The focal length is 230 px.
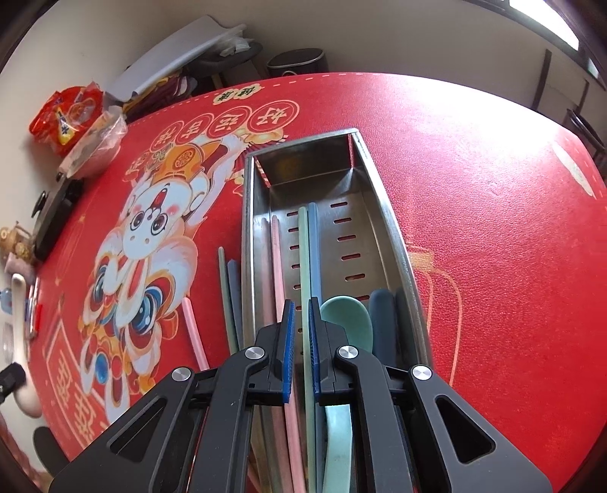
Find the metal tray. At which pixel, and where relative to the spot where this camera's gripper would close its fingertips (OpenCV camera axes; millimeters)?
[249,242], offset (-32, -42, 16)

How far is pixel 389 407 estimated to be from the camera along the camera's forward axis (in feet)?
0.168

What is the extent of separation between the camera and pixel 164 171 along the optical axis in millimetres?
283

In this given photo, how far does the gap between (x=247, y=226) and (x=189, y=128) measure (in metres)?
0.297

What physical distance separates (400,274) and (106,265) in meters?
0.335

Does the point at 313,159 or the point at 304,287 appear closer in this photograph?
the point at 304,287

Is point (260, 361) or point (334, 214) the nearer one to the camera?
point (260, 361)

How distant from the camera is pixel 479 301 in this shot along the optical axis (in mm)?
130

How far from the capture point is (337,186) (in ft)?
0.648

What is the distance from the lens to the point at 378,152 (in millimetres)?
206

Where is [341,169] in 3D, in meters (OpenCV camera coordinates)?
(0.038, -0.075, 0.202)

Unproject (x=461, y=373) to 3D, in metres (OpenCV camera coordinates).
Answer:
(0.109, 0.082, 0.114)

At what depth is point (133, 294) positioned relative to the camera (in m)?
0.203

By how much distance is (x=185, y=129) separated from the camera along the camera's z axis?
0.325 metres

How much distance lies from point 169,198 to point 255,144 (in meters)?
0.123

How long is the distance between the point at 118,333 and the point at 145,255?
95mm

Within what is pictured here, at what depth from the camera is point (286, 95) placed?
0.966ft
